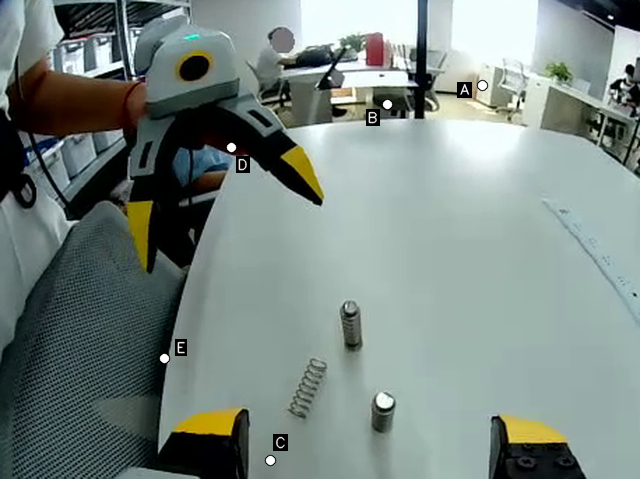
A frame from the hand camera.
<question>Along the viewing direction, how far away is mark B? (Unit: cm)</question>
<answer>237.7</answer>
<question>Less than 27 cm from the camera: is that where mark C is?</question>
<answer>yes</answer>
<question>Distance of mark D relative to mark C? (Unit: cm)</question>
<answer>27.0</answer>
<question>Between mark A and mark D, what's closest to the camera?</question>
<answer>mark D</answer>
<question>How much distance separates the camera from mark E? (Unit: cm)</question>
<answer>29.0</answer>
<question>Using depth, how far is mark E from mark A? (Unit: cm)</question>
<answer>500.8</answer>
